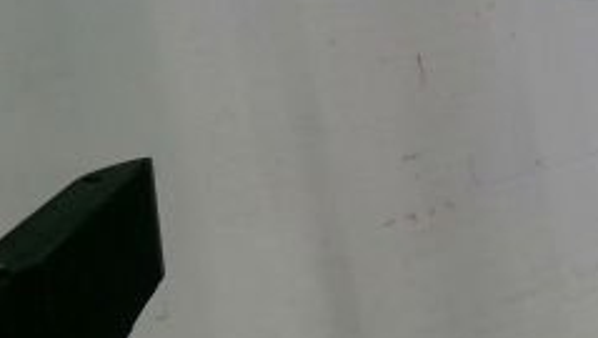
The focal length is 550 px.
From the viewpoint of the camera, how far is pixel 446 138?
0.802 feet

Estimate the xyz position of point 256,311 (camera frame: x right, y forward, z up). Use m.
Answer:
(-0.018, 0.244, -0.063)

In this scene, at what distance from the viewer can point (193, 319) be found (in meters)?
0.243

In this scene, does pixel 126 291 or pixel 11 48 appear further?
pixel 11 48

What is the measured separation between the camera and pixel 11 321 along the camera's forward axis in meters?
0.064

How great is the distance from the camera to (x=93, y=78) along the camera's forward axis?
0.237 meters

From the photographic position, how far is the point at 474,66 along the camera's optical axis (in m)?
0.244

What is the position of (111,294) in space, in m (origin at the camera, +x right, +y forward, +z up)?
(-0.028, 0.084, -0.019)

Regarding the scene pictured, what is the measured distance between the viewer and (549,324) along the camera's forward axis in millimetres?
250

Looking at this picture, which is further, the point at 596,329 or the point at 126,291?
the point at 596,329

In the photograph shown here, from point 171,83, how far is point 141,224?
0.154m

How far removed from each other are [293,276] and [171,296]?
0.053 metres

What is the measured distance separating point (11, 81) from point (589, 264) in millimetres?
271

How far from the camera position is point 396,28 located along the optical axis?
24.1 centimetres

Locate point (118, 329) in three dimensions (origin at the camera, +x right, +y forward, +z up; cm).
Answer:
(-2.7, 8.7, -2.5)

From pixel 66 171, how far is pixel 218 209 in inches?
2.57

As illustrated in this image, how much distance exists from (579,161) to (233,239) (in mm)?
165

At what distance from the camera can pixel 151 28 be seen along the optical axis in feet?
0.776

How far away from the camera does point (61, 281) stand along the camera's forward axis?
0.072 meters

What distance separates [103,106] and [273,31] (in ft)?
0.260

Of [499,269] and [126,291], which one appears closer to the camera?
[126,291]
